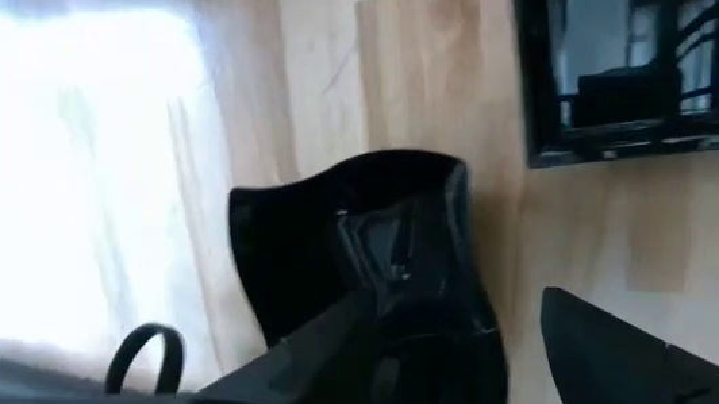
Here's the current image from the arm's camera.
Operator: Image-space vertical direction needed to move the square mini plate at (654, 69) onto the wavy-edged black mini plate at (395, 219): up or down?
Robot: down
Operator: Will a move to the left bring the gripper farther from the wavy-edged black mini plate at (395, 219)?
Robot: no
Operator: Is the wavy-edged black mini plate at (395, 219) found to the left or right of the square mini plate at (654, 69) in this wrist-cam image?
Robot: left
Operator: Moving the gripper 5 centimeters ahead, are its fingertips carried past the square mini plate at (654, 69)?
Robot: yes
